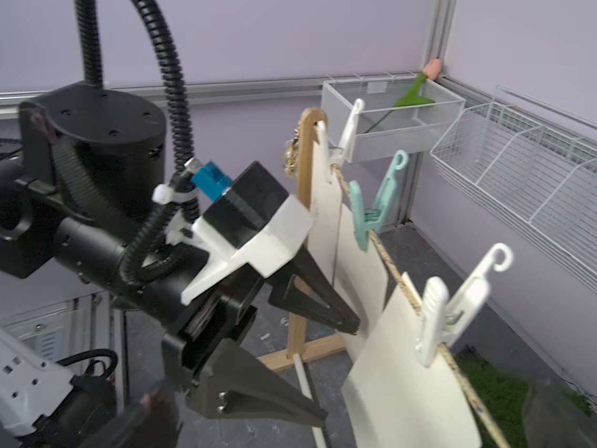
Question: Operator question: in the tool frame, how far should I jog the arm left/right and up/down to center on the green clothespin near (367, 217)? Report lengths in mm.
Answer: right 13mm and down 40mm

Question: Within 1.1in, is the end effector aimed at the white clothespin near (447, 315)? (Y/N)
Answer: N

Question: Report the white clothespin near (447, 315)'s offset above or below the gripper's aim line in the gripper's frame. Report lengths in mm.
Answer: down 45mm

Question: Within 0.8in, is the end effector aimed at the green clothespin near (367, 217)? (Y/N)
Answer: N

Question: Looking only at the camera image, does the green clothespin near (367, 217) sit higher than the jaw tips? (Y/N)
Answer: Y

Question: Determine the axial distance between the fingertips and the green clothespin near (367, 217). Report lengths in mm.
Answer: approximately 172mm

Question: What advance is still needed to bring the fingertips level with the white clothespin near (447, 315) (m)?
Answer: approximately 0.080m

